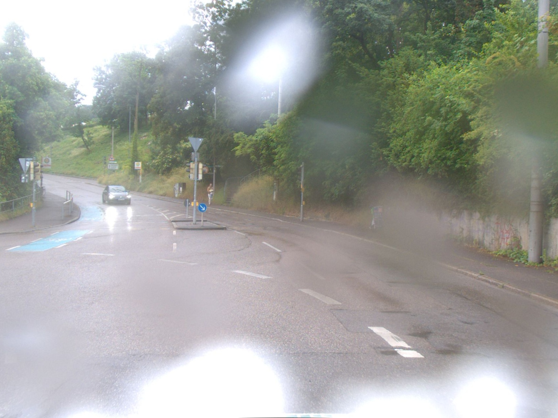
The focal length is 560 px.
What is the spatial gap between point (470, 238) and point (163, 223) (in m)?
17.5

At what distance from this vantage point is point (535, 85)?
12.5 meters

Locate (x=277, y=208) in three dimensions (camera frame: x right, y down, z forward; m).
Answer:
(-0.11, -0.01, 39.88)

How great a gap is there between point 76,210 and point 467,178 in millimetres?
27320

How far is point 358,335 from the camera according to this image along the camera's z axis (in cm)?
684

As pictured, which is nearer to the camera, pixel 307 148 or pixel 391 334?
pixel 391 334

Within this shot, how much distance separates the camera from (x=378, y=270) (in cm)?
1332

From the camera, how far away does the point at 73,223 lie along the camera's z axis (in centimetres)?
3037

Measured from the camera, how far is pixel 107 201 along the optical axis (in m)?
45.4

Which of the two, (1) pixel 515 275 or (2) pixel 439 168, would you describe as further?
(2) pixel 439 168

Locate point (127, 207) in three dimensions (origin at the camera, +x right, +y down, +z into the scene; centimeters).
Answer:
(-1163, -14, 4320)

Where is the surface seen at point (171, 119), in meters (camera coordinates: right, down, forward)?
(-9.96, -7.91, 52.21)

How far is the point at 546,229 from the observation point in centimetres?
1428

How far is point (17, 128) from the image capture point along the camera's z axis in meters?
35.6

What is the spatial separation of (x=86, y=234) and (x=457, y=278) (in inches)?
670

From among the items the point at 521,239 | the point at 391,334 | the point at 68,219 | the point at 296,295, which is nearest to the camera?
the point at 391,334

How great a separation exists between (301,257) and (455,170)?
686 centimetres

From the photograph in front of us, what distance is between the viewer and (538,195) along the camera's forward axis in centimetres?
1412

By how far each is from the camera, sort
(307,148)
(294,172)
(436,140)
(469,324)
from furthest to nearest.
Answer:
(294,172) > (307,148) > (436,140) > (469,324)

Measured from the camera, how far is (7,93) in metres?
34.5

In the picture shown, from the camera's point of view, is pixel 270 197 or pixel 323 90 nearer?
pixel 323 90

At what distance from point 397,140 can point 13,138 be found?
2328 cm

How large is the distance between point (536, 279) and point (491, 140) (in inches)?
230
